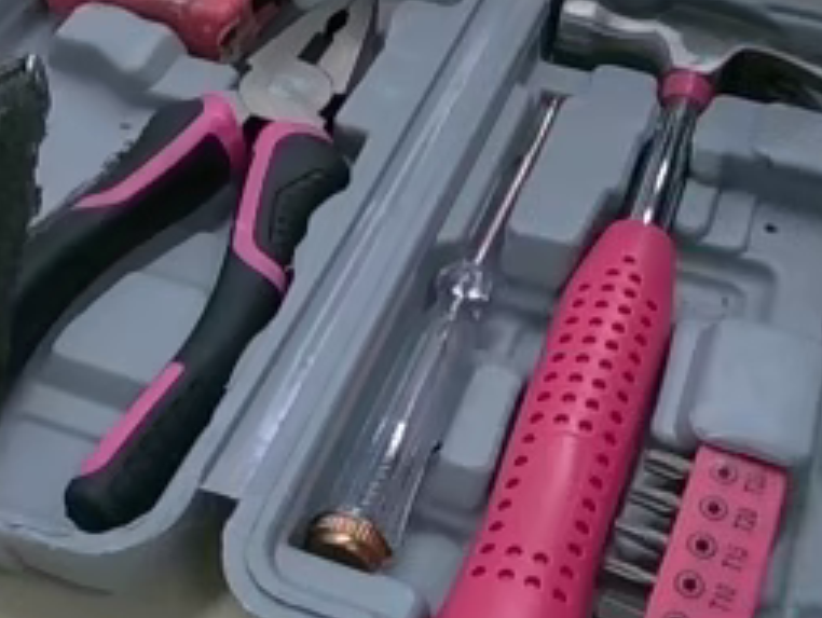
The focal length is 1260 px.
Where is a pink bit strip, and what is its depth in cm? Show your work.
Location: (677, 551)
Endpoints: (662, 563), (761, 591)
Size in pixels = sqrt((761 - 662)^2 + (591 - 563)^2) = 103 px
Actual size ≈ 1.6 cm
Distance from the camera = focal length * actual size / size in pixels = 1260 * 1.6 / 103 = 19.6 cm
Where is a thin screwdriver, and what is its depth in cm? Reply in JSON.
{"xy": [441, 354], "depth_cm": 23.8}
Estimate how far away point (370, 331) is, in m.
0.237
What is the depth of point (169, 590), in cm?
21.1
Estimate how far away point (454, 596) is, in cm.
19.7
